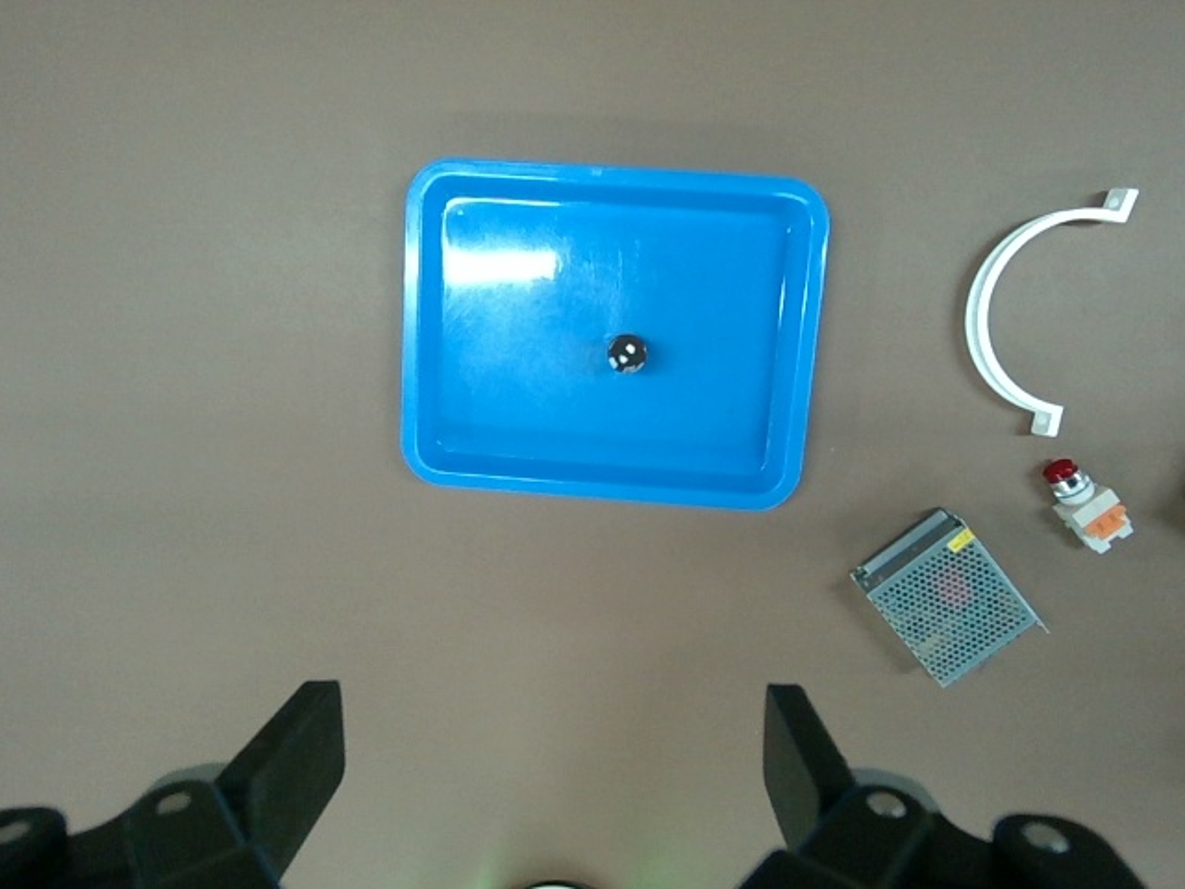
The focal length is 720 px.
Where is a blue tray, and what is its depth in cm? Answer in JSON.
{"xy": [541, 263], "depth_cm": 59.8}
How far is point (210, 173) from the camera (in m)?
0.600
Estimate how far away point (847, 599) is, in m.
0.639
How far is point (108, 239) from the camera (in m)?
0.613
